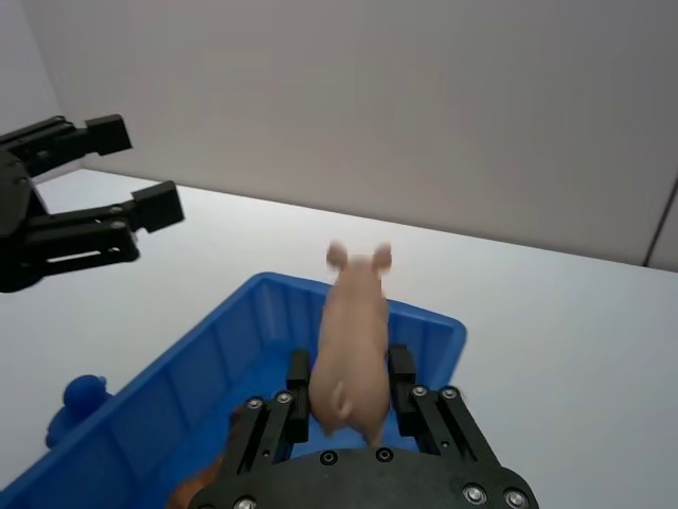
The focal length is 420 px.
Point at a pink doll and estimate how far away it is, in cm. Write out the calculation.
Location: (355, 327)
Edges: (318, 342), (386, 343)
Size in the image = √((386 − 318)² + (343 − 342)²) = 68 px
True size ≈ 2.6 cm
Distance = focal length × true size ÷ size in the image = 420 × 2.6 ÷ 68 = 16.1 cm
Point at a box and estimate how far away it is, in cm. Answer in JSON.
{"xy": [318, 292], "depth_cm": 32.9}
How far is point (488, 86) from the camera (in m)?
0.447
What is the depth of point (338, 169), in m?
0.581
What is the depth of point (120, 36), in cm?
63.0
